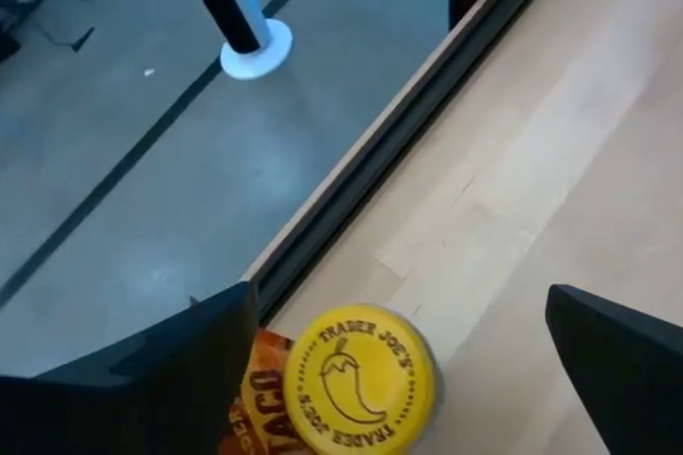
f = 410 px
[request] Would a sideways shift to the camera's right take the gripper toward or away from the red-orange taco packet at (253,407)?
[reply] away from
[request] If you traced a finger across the picture starting from its left side, would it hit the yellow-lidded jar at (356,378) after the red-orange taco packet at (253,407)?
[reply] yes
